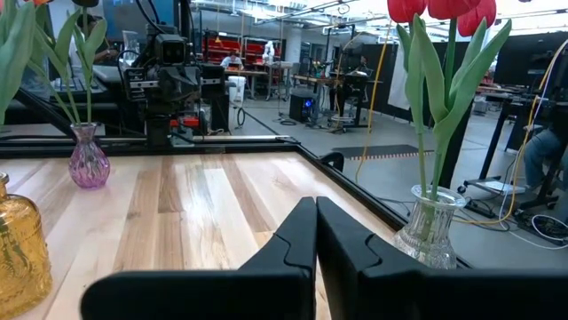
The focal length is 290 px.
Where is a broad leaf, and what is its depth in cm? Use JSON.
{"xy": [430, 61], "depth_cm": 20.8}
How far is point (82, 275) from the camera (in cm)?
31.7
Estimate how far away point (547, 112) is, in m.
2.325
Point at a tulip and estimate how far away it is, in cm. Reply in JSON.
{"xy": [477, 14], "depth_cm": 26.9}
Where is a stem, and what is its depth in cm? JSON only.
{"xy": [453, 41], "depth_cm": 19.7}
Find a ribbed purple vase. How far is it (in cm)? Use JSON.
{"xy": [90, 164], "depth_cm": 49.3}
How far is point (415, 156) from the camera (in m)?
4.104
